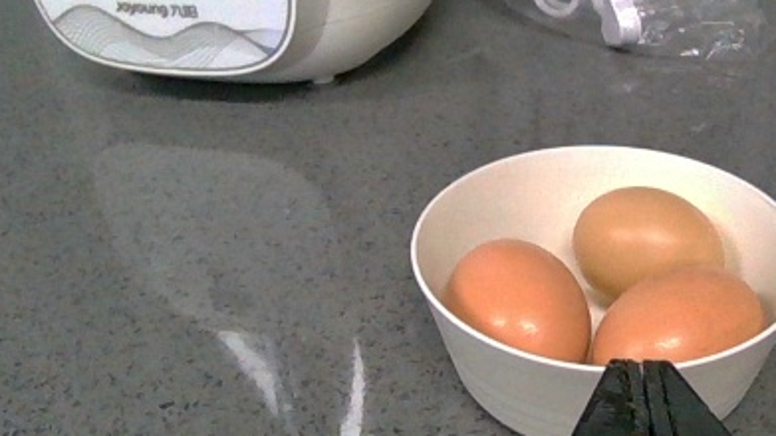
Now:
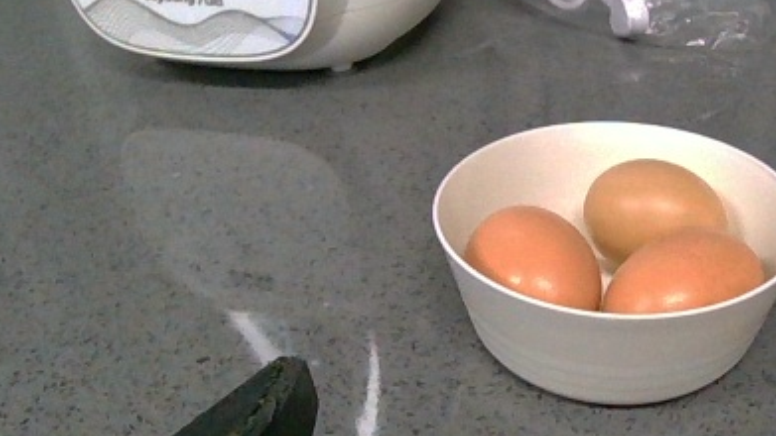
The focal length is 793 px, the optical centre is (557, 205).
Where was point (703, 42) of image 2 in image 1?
[697, 52]
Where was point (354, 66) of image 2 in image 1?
[336, 78]
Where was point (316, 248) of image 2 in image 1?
[291, 278]
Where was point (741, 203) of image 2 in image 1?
[739, 236]
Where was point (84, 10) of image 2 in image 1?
[53, 22]
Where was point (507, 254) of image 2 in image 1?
[489, 296]
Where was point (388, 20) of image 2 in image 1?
[370, 32]
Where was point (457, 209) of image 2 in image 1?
[437, 244]
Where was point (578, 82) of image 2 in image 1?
[568, 95]
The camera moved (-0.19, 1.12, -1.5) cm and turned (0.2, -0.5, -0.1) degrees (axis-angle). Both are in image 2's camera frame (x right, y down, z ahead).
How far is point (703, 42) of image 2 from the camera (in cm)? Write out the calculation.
In image 1: (697, 52)
Lens distortion: small
Without the rotation = (697, 52) rotated by (-0.2, 0.5, 0.1) degrees = (704, 55)
Parallax in y = 55 - 42 = 13 px
Pixels from centre = 55 - 205 = -150 px
Depth = (focal length * move down - pixels from centre * move ahead) / parallax = (793 * 1.12 - (-150) * (-1.5)) / 13 = (888.16 - 225) / 13 = 663.16 / 13 = 51.0 cm
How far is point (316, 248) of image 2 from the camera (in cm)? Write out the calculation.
In image 1: (291, 278)
Lens distortion: small
Without the rotation = (291, 278) rotated by (-0.2, 0.5, 0.1) degrees = (298, 280)
Parallax in y = 280 - 248 = 32 px
Pixels from centre = 280 - 205 = 75 px
Depth = (focal length * move down - pixels from centre * move ahead) / parallax = (793 * 1.12 - 75 * (-1.5)) / 32 = (888.16 - (-112.5)) / 32 = 1000.66 / 32 = 31.3 cm
